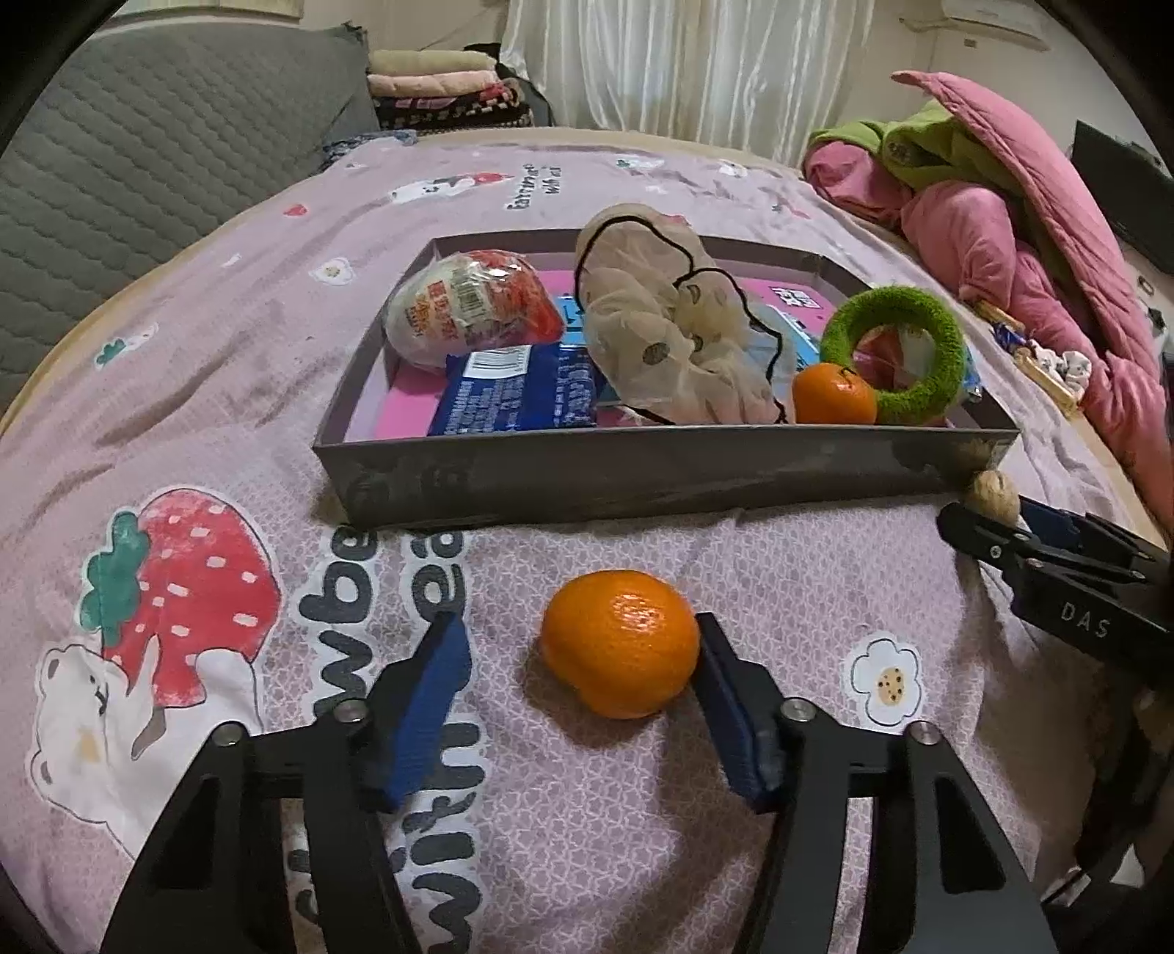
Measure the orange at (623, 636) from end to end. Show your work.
Physical size ≈ 3.3 cm
Edge pixels: (574, 688), (671, 586)
Size in the image = √((671 - 574)² + (688 - 586)²) = 141 px
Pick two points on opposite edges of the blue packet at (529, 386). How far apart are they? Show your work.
Physical size ≈ 5.1 cm
Edge pixels: (443, 392), (599, 383)
Size in the image = √((599 - 443)² + (392 - 383)²) = 156 px
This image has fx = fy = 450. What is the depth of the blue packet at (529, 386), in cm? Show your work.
Depth = focal length × physical size / size in the image = 450 × 5.1 / 156 = 14.7 cm
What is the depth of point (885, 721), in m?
0.10
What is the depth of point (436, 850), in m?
0.08
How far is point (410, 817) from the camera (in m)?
0.08
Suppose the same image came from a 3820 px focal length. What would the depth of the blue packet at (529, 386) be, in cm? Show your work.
Depth = focal length × physical size / size in the image = 3820 × 5.1 / 156 = 124.9 cm
